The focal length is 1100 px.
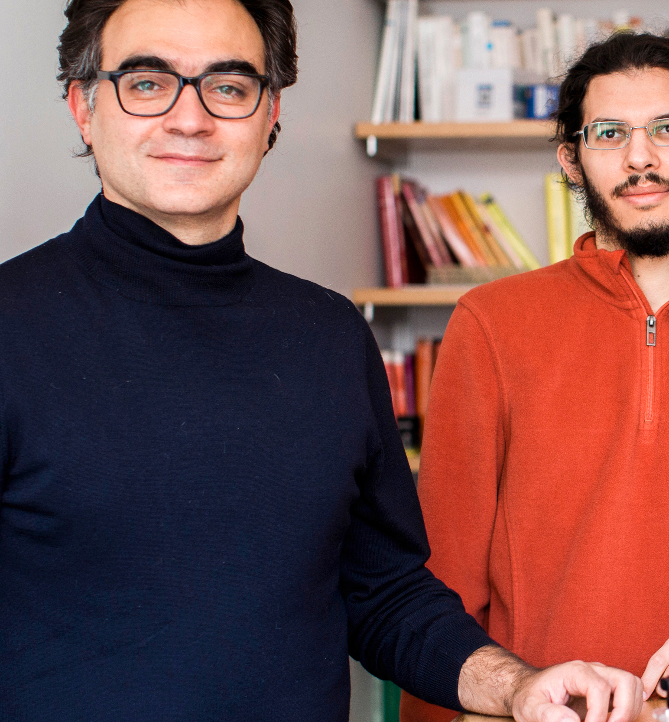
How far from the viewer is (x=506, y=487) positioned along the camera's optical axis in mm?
1562

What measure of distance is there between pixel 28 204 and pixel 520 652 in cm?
92

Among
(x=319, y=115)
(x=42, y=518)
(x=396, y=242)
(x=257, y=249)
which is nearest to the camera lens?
(x=42, y=518)

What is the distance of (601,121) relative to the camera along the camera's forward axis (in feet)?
5.37

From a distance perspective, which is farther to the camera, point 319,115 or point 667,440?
point 319,115

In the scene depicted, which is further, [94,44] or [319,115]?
[319,115]

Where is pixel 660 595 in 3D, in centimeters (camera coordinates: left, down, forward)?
(-43, 31, 144)

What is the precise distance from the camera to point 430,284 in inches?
130

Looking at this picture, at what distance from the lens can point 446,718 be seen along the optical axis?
1544mm

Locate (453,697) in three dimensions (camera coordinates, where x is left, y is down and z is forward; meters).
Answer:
(-0.14, 0.39, 1.24)

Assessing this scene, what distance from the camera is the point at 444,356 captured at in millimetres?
1657

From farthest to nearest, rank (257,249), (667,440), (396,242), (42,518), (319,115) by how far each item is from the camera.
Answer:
1. (396,242)
2. (319,115)
3. (257,249)
4. (667,440)
5. (42,518)

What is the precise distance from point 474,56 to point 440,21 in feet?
0.51

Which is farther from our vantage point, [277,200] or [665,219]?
[277,200]

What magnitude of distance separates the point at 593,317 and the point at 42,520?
87 centimetres

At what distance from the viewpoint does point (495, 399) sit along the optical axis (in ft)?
5.19

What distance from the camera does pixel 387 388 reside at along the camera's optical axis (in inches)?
57.5

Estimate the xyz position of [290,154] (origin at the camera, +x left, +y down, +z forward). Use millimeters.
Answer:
(101, -476, 2570)

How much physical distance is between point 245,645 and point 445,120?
2.38 metres

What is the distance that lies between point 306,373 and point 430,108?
7.03 feet

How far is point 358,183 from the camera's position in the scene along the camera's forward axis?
10.4 feet

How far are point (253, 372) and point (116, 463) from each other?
0.67 ft

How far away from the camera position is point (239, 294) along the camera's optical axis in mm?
1317
